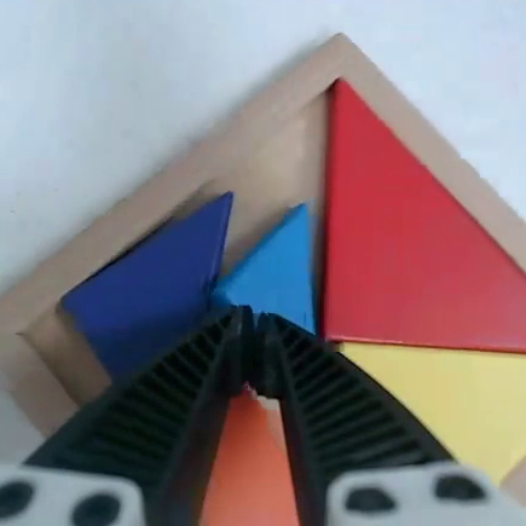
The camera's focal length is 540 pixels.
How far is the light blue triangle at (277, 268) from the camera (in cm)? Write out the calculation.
Real size ≈ 2.0 cm
Opposite edges: (230, 270), (311, 267)
Apparent size = √((311 - 230)² + (270 - 267)²) = 81 px
Depth = focal length · real size / apparent size = 540 · 2.0 / 81 = 13.3 cm
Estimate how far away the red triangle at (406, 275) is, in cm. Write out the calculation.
Real size ≈ 4.8 cm
Opposite edges: (337, 340), (470, 215)
Apparent size = √((470 - 337)² + (340 - 215)²) = 183 px
Depth = focal length · real size / apparent size = 540 · 4.8 / 183 = 14.2 cm
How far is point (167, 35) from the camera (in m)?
0.151
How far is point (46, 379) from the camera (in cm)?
13.0
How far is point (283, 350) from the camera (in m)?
0.110
